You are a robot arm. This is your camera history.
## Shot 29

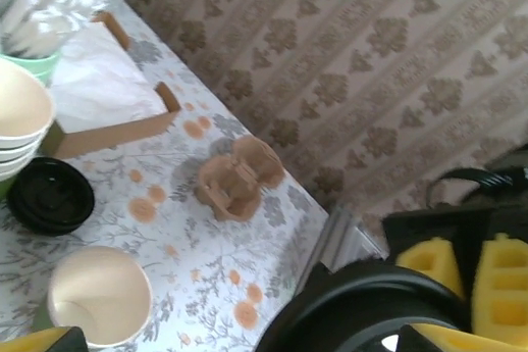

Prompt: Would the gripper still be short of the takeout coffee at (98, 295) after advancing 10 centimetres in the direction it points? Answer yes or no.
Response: Yes.

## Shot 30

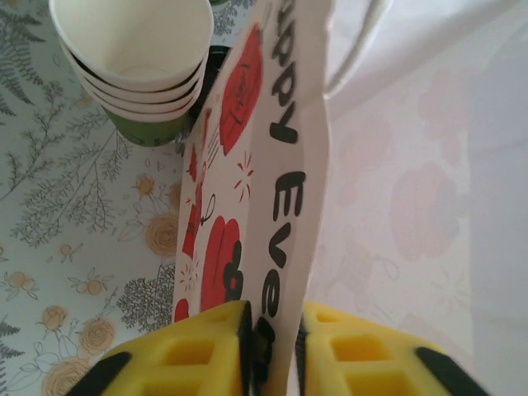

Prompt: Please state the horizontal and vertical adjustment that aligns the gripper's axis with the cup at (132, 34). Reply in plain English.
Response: Approximately 10.5 centimetres left and 7.9 centimetres up.

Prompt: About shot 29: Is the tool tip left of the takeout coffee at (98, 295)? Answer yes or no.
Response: No.

